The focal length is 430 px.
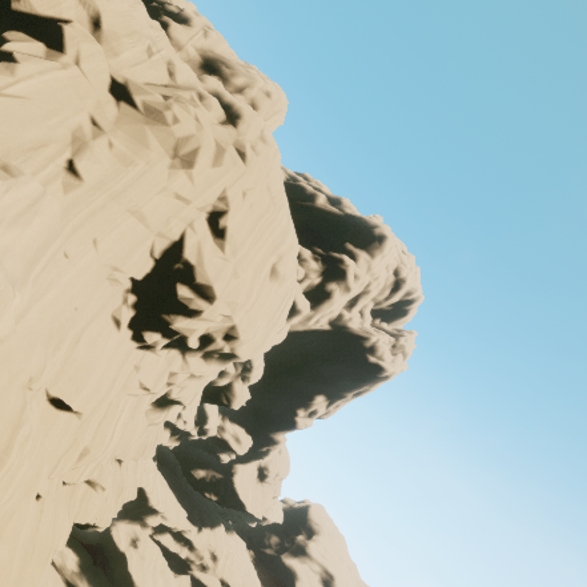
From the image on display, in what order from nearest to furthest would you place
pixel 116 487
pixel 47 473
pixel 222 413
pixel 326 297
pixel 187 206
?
pixel 47 473, pixel 187 206, pixel 116 487, pixel 326 297, pixel 222 413

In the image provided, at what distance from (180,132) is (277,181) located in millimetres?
6772

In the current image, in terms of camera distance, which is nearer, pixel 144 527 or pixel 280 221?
pixel 280 221

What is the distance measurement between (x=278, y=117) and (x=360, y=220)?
14.4m

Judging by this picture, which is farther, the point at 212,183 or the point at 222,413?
the point at 222,413

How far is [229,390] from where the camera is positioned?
31.4 meters

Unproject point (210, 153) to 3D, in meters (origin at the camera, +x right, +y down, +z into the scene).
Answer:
(-3.43, -5.72, 17.35)

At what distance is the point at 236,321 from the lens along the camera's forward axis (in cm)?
1988

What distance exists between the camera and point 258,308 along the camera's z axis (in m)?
21.9

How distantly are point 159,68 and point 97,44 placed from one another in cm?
375

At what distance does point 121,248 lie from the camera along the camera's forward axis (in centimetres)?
1470

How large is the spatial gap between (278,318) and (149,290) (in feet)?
28.4

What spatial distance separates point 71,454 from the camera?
13.5 meters

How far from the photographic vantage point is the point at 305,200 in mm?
41671

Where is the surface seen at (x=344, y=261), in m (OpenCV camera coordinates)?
(4.51, -2.92, 40.27)

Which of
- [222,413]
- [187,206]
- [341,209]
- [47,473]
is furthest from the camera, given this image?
[222,413]

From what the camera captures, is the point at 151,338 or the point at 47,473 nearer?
the point at 47,473

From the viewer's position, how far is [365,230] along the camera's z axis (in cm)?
4279

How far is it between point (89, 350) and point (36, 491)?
479 cm

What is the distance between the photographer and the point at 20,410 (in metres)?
8.61

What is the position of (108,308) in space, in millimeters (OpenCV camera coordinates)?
(-7019, 554, 15434)

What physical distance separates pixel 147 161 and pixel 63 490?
11.8m

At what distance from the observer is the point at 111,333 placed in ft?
51.3
